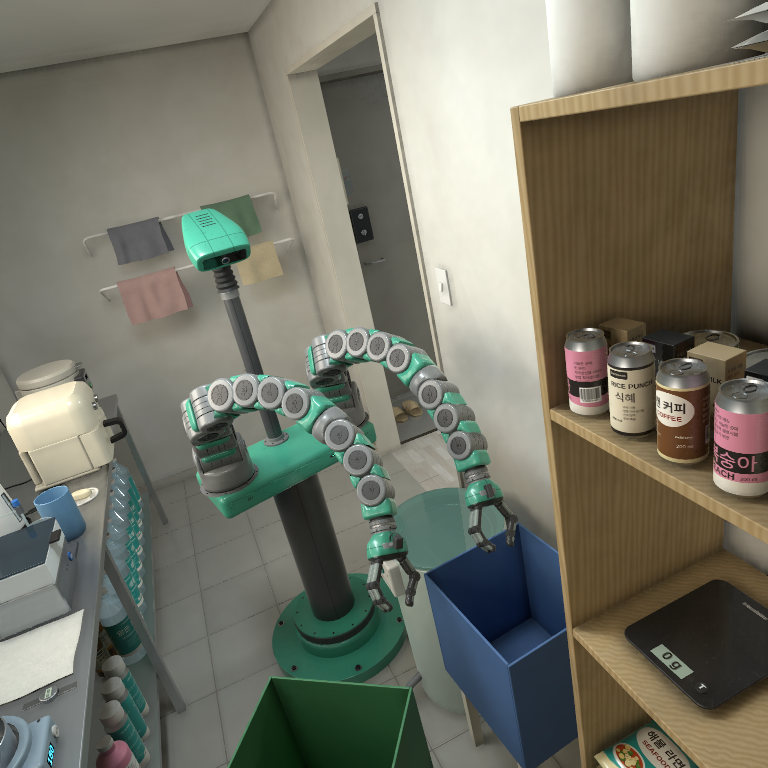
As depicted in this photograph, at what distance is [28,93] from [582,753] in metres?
3.44

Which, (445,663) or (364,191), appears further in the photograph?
(364,191)

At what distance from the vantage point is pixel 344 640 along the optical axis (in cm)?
214.0

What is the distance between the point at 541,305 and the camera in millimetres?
779

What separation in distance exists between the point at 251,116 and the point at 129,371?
1.60 m

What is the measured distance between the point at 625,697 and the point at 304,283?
2941mm

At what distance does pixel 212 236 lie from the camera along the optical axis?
1685mm

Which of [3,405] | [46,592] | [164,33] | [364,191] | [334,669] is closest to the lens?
[46,592]

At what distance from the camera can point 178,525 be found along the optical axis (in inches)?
128.27

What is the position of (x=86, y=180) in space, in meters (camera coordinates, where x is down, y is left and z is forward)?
(-1.054, 1.540, 3.036)

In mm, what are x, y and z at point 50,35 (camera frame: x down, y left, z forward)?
(-1387, 1327, 2334)

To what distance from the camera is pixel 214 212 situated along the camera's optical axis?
1776 mm

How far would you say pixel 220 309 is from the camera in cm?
348.7

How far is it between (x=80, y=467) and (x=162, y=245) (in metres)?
1.43

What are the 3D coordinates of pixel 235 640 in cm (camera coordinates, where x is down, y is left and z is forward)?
(104.7, 60.6, 239.3)

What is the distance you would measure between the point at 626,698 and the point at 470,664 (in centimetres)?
36.8

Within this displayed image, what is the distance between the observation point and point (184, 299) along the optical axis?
10.237 feet

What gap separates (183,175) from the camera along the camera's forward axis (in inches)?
125.84

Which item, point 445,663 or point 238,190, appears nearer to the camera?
point 445,663

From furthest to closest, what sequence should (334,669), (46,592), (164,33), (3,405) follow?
(3,405)
(164,33)
(334,669)
(46,592)

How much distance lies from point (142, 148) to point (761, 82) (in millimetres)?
3244

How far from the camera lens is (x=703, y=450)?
648mm

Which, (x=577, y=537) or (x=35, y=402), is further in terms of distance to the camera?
(x=35, y=402)
